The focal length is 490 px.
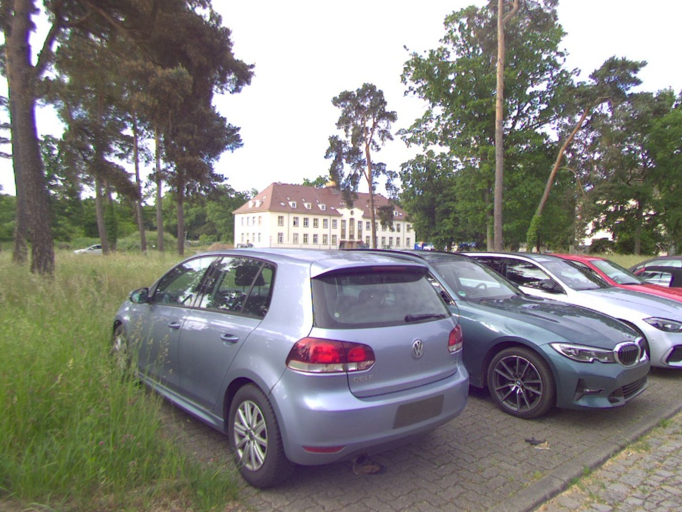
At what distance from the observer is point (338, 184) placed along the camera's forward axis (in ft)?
198

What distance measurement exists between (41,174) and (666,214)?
67.6 meters

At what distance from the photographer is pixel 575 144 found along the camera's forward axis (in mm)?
48642

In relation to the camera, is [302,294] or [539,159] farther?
[539,159]

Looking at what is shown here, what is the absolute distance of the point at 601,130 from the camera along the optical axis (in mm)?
45365

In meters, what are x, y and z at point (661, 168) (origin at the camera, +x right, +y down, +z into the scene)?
(39.50, -10.36, 59.60)

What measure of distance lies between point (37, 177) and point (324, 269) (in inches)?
407

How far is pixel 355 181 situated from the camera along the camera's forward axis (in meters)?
62.6

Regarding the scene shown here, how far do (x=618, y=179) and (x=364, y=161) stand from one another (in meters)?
30.0

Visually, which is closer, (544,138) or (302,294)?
(302,294)

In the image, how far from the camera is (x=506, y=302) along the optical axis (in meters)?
5.05

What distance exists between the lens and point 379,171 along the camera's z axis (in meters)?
63.1

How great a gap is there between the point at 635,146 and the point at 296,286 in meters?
63.8

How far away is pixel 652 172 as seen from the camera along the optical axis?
58.6 m

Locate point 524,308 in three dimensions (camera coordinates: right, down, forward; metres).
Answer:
(1.79, 0.49, 4.75)

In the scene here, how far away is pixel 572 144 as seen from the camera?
49.1 metres

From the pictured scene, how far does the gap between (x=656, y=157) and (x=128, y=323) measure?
6420 cm

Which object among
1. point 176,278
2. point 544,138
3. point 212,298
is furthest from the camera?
point 544,138

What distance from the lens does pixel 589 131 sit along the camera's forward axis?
47721 mm

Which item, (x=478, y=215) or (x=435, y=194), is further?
(x=435, y=194)

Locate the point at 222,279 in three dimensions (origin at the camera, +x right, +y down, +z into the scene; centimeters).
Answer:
(-95, 18, 392)

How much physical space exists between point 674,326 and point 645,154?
5859cm

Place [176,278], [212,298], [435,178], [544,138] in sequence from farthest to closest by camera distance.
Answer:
[435,178] → [544,138] → [176,278] → [212,298]
